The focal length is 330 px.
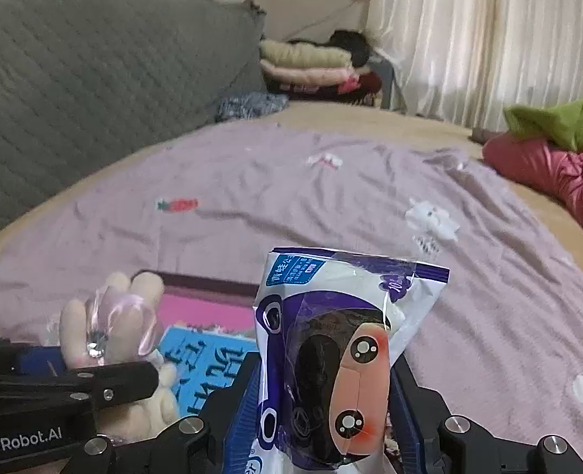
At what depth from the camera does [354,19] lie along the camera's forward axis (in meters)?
2.293

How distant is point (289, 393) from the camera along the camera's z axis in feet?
0.338

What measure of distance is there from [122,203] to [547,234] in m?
0.803

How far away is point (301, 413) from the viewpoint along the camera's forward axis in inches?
3.81

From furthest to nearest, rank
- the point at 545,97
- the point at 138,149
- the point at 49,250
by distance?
the point at 545,97
the point at 138,149
the point at 49,250

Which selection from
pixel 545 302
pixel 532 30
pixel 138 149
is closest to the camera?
pixel 545 302

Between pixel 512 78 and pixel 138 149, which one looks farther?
pixel 512 78

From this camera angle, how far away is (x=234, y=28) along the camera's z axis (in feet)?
4.520

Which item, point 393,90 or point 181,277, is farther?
point 393,90

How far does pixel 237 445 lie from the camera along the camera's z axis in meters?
0.074

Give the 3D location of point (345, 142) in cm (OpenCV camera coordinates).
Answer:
(14.1, -25.9, 88.2)

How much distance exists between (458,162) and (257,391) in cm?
78.3

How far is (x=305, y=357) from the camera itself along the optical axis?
0.105 m

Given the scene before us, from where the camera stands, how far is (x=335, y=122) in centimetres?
122.5

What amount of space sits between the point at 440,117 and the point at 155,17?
2.305 metres

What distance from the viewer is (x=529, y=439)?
0.629 feet

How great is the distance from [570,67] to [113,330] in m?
3.232

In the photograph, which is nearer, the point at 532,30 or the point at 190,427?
the point at 190,427

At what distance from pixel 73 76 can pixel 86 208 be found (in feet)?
1.313

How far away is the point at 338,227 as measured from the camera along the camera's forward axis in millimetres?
498

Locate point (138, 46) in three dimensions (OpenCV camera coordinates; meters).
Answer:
(-0.488, -0.602, 0.842)

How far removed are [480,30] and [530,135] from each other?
1972 millimetres

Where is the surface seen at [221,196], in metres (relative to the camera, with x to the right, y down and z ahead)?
(-0.126, -0.074, 0.588)
